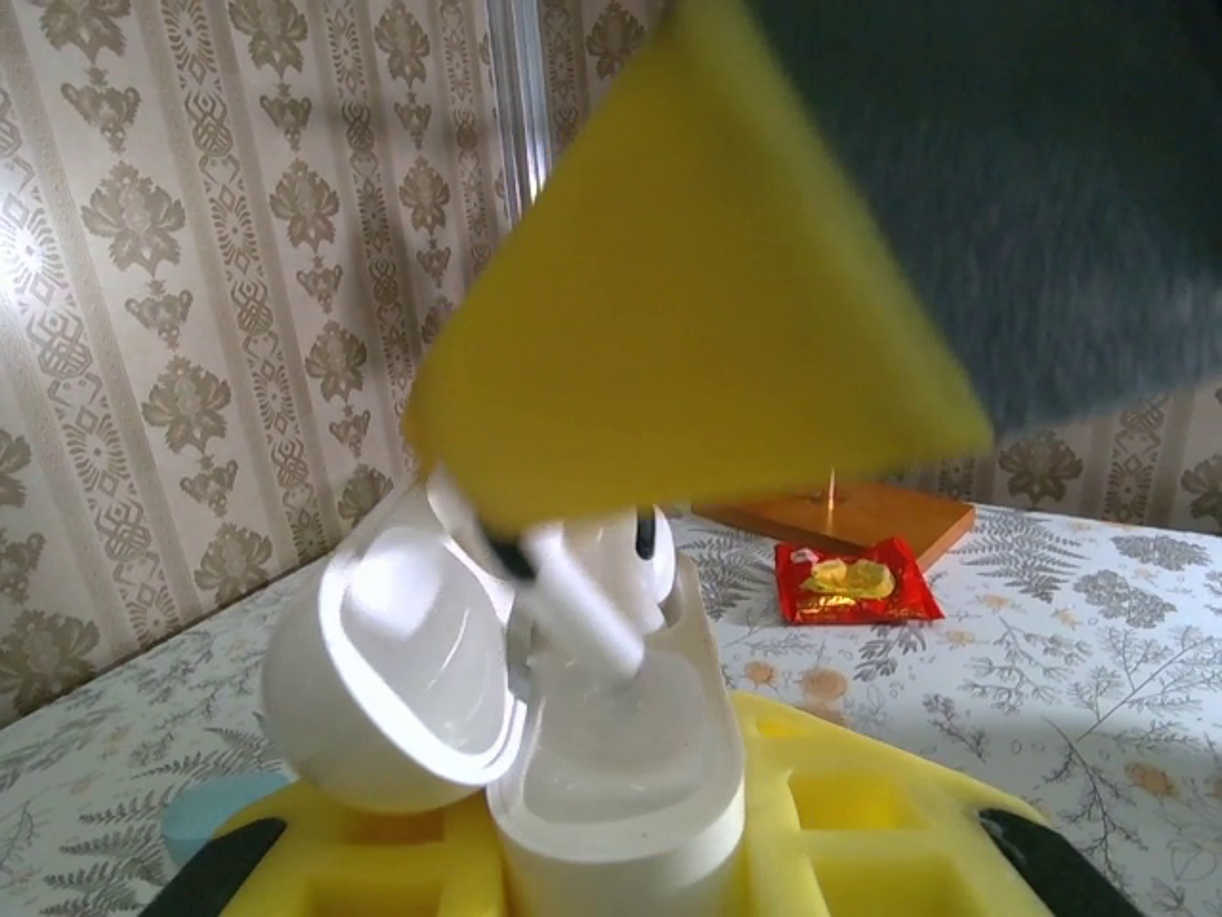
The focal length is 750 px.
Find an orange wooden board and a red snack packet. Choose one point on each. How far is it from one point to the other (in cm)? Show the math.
Orange wooden board: at (871, 514), depth ≈ 62.4 cm
Red snack packet: at (825, 587), depth ≈ 52.0 cm
Gap across the image ≈ 8.0 cm
Depth gap = 62.4 − 52.0 = 10.4 cm
Distance = √(gap across the image² + depth gap²) = √(8.0² + 10.4²) = 13.1 cm
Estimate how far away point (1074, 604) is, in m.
0.505
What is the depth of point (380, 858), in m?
0.056
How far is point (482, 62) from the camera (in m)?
0.777
